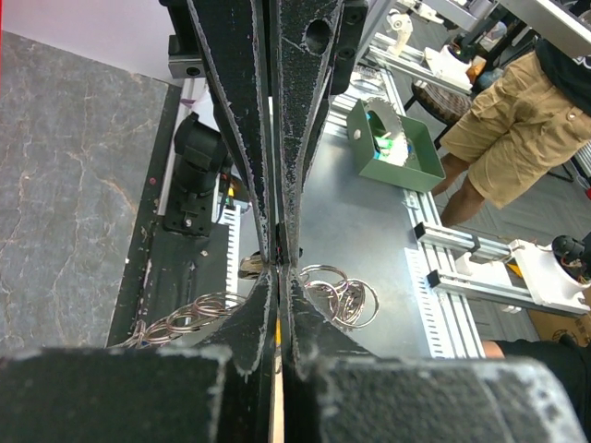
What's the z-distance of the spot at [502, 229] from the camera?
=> Its depth is about 252.2 centimeters.
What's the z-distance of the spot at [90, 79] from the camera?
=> Its depth is about 69.1 centimeters.
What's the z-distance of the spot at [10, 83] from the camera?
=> Its depth is about 61.3 centimeters.
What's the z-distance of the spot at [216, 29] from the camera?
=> Its depth is about 11.3 centimeters.
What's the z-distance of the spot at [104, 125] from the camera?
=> Its depth is about 64.6 centimeters.
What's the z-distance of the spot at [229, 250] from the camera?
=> Its depth is about 60.9 centimeters.
